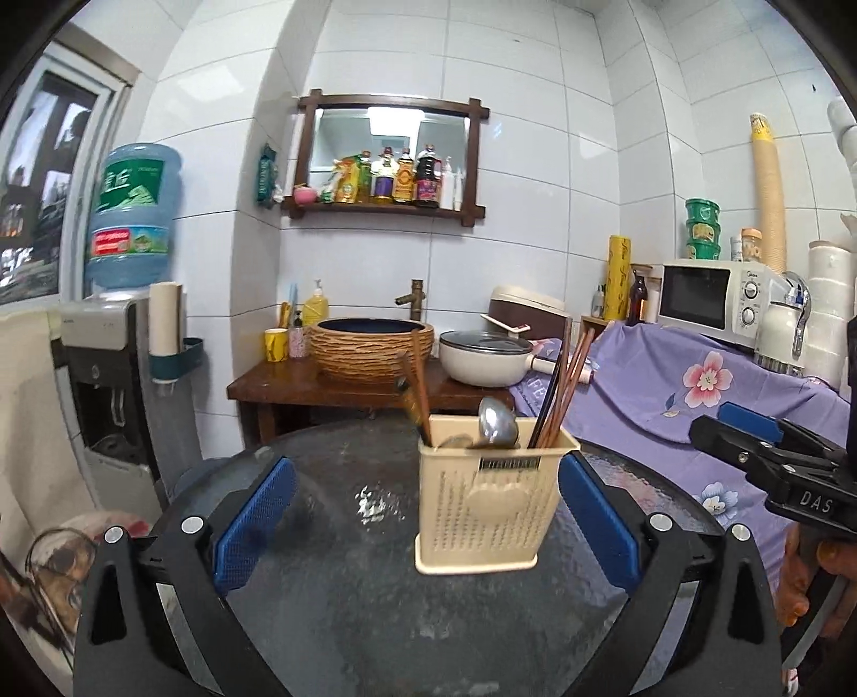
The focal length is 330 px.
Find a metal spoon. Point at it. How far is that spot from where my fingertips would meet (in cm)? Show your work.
Where the fingertips would meet: pixel (427, 446), depth ≈ 13.1 cm
Metal spoon: pixel (496, 421), depth ≈ 31.0 cm
Forward = object depth - fingertip depth = 31.0 - 13.1 = 17.9 cm
Right of the fingertips ≈ 6.6 cm
Down from the fingertips ≈ 2.4 cm
Straight-line distance = sqrt(forward^2 + right^2 + down^2) = sqrt(17.9^2 + 6.6^2 + 2.4^2) = 19.2 cm
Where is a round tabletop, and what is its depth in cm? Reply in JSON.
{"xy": [343, 590], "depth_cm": 25.6}
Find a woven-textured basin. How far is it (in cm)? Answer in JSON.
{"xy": [373, 346], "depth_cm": 82.5}
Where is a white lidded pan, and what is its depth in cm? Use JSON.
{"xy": [485, 357], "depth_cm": 85.1}
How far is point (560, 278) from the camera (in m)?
1.294
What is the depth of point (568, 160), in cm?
116.8
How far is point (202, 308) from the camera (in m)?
0.766
